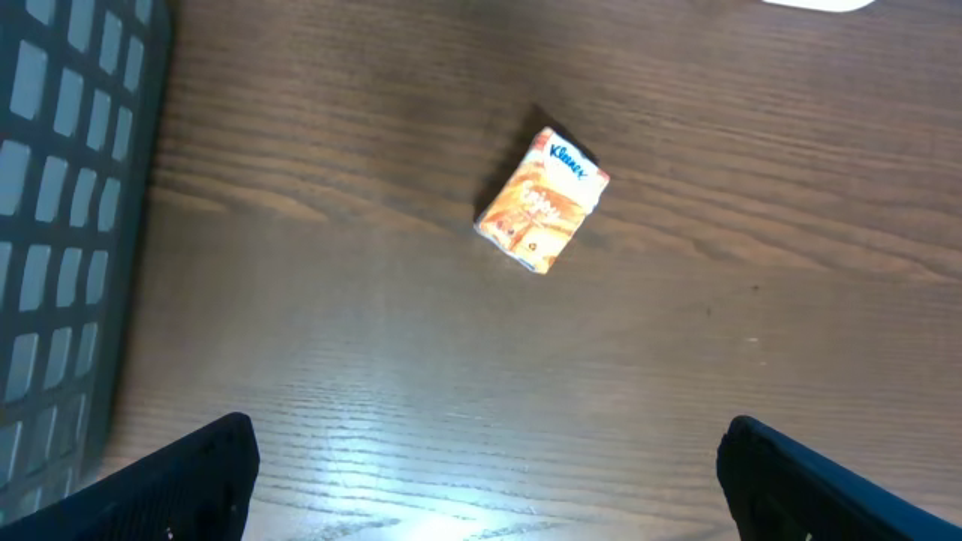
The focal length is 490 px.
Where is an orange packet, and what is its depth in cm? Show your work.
Position in the image: (543, 205)
Endpoints: (506, 253), (580, 151)
Size in pixels = sqrt((580 - 506)**2 + (253 - 151)**2) = 126 px
True size ~ 7.6 cm
Distance = focal length * true size / size in pixels = 490 * 7.6 / 126 = 29.6 cm
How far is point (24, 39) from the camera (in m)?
0.169
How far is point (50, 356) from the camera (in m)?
0.208
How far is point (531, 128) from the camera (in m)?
0.321
